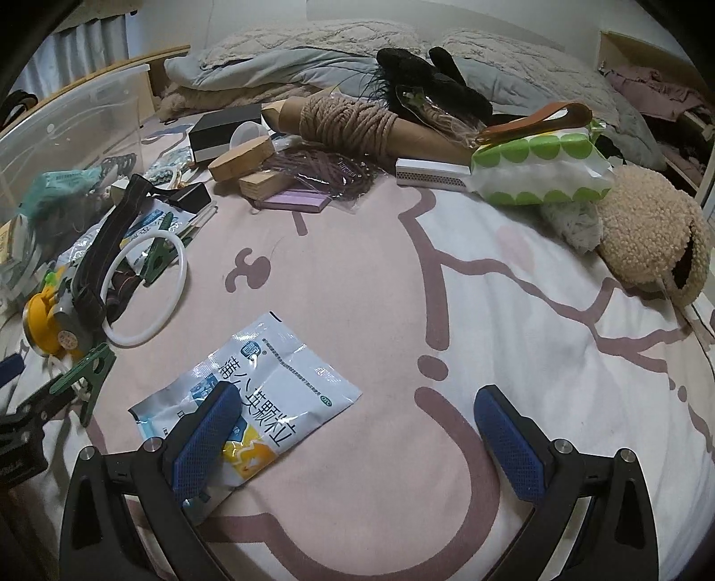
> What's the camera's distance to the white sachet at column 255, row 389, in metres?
0.106 metres
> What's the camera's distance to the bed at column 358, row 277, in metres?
0.150 metres
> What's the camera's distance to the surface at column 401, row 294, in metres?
0.141 metres
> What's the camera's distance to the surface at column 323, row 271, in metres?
0.153 metres
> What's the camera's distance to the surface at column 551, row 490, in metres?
0.046 metres
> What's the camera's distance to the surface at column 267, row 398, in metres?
0.104 metres
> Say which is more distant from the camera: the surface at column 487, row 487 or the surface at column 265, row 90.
The surface at column 265, row 90
